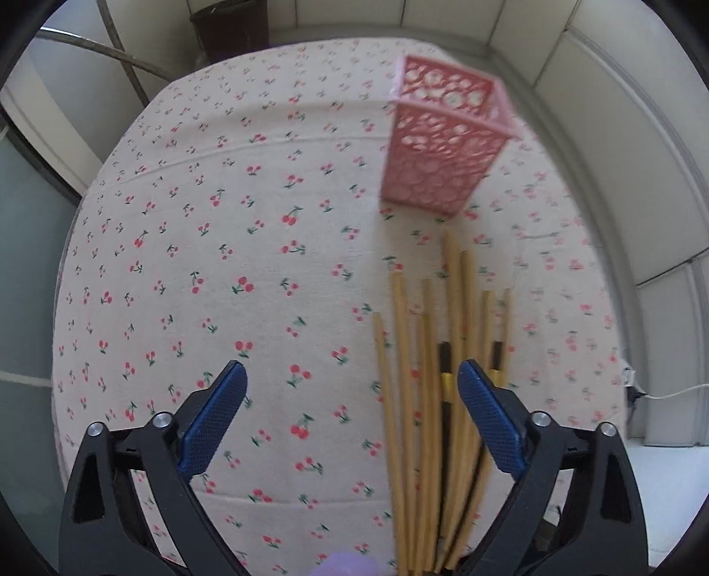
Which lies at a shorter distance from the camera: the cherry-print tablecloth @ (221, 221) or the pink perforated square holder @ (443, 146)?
The pink perforated square holder.

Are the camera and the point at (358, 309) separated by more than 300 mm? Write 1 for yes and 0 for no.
0

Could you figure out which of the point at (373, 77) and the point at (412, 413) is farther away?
The point at (373, 77).

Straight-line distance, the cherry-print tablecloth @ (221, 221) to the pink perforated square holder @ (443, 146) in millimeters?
176 mm.

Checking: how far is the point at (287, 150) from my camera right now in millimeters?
227 mm.

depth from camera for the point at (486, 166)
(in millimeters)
149 mm.

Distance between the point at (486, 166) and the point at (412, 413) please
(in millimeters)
169 mm.

